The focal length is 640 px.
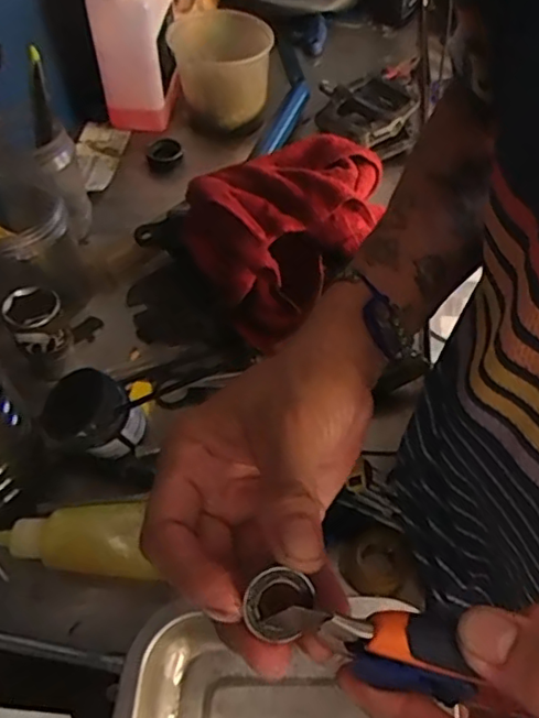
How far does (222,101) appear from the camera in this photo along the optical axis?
2.438 feet

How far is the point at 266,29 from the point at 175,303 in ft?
1.213

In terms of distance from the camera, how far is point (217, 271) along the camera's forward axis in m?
0.543

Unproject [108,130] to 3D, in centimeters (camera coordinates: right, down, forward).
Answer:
(-18.6, -27.4, 77.6)

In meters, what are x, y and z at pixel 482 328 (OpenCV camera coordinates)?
(0.116, -0.017, 0.331)

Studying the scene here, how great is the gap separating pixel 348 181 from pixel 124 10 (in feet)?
0.967

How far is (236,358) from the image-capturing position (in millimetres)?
575

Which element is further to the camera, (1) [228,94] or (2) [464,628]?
(1) [228,94]

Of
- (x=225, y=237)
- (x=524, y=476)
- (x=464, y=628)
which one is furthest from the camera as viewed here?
(x=225, y=237)

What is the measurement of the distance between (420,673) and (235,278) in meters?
0.389

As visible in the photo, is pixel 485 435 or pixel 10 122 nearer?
pixel 485 435

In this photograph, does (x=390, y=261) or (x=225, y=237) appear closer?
(x=390, y=261)

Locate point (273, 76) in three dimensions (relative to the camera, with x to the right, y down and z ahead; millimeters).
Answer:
(8, -345, 760)

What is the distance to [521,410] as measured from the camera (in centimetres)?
29.5

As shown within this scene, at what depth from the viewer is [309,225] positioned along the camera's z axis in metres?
0.551

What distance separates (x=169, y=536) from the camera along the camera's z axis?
25.6 cm

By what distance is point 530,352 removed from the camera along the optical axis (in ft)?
0.873

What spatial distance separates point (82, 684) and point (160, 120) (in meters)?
0.608

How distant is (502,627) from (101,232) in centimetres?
57.9

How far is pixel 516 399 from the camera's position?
0.295 meters

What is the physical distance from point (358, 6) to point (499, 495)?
0.851 m

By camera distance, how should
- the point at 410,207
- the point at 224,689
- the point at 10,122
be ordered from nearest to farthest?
the point at 410,207 < the point at 224,689 < the point at 10,122

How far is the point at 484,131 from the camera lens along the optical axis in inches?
14.38
